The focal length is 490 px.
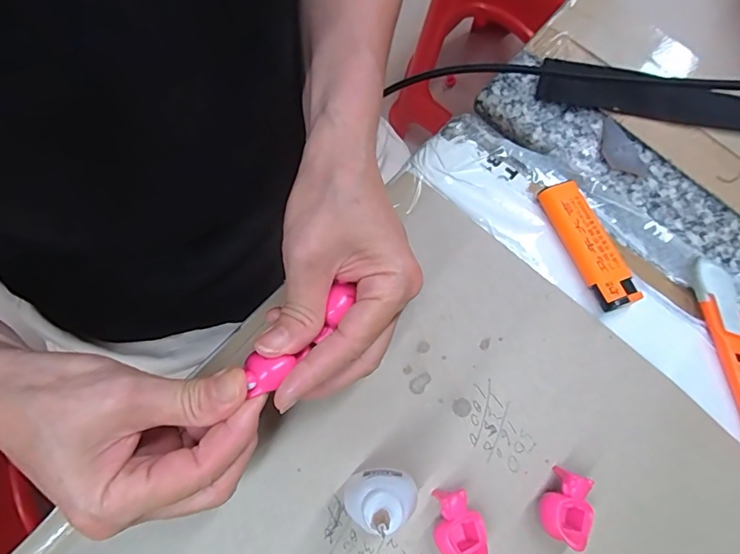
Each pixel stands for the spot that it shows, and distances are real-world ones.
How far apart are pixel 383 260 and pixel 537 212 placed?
13.2cm

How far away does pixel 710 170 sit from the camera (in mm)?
303

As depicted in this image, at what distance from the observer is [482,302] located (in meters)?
0.283

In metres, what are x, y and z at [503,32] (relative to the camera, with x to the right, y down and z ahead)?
(0.307, -0.564, 1.120)

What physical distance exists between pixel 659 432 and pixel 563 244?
0.375 feet

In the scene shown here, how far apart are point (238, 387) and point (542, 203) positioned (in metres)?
0.208

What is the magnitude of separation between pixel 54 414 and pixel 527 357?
0.229 meters

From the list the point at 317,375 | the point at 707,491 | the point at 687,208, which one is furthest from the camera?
the point at 687,208

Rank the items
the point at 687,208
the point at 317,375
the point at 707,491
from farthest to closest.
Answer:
1. the point at 687,208
2. the point at 707,491
3. the point at 317,375

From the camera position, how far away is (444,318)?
0.925ft

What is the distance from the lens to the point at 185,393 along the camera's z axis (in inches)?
8.16

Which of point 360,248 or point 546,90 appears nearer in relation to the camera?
point 360,248

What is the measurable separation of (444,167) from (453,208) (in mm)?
30

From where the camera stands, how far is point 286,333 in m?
0.217

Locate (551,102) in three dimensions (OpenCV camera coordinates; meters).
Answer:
(0.118, -0.114, 0.318)

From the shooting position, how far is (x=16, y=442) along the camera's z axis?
184 mm

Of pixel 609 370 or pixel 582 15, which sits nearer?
pixel 609 370

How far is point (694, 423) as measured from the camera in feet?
0.869

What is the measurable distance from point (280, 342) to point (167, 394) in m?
0.051

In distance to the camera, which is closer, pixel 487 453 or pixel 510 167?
pixel 487 453

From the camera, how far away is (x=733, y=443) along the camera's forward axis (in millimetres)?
266

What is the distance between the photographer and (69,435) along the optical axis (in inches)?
7.26

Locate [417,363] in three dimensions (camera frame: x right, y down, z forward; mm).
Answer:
(27, 49, 276)
